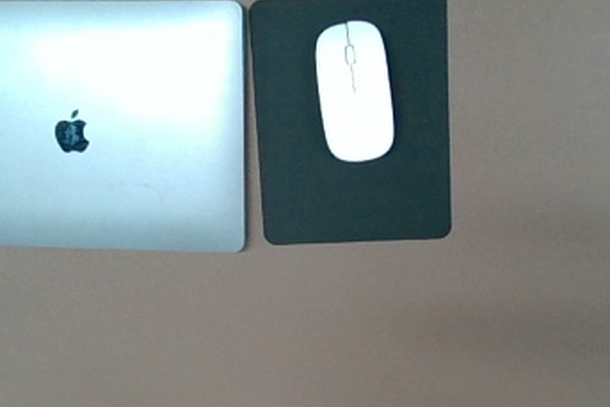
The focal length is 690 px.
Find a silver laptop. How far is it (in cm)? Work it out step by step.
Position in the image: (72, 125)
Endpoints: (69, 2), (69, 246)
Size in the image = 246 - 2 = 244 px
Actual size ≈ 21.0 cm
Distance from the camera = focal length · actual size / size in the image = 690 · 21.0 / 244 = 59.4 cm
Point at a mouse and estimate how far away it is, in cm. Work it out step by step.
Position in the image: (356, 111)
Endpoints: (347, 22), (362, 160)
Size in the image = √((362 - 347)² + (160 - 22)²) = 139 px
Actual size ≈ 11.3 cm
Distance from the camera = focal length · actual size / size in the image = 690 · 11.3 / 139 = 56.1 cm
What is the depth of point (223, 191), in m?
0.598
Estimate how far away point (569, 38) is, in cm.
56.5
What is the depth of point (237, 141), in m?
0.588
